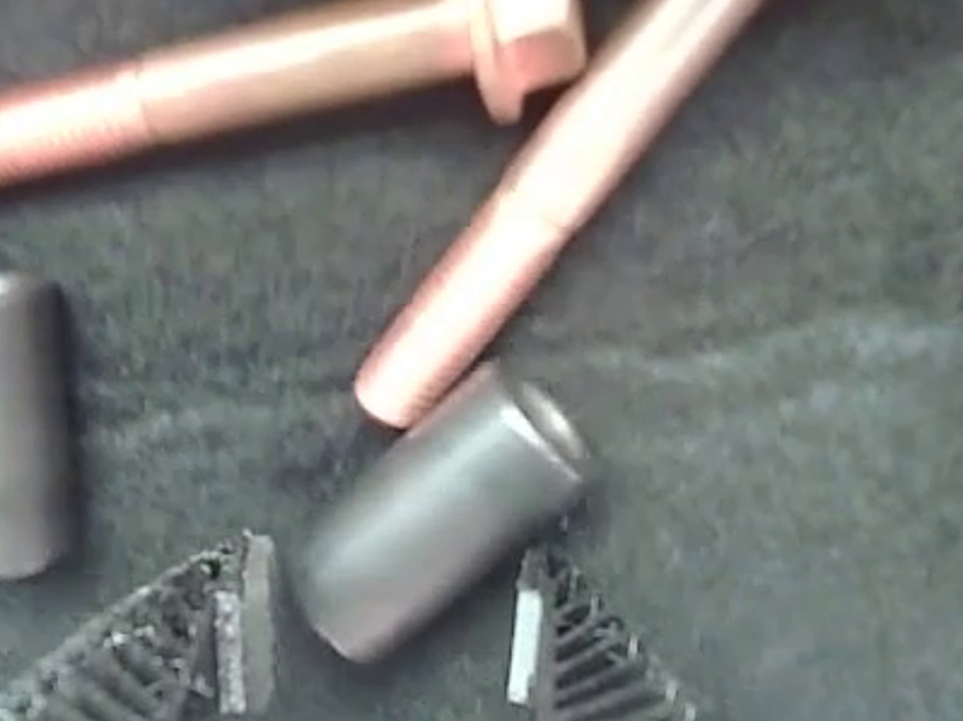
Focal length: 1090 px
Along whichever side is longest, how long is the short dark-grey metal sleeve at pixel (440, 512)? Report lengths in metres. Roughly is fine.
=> 0.04 metres.
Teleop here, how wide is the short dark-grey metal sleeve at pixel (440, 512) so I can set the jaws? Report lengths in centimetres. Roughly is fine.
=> 2 centimetres.
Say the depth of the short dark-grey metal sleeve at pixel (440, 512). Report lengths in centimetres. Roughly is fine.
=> 12 centimetres.
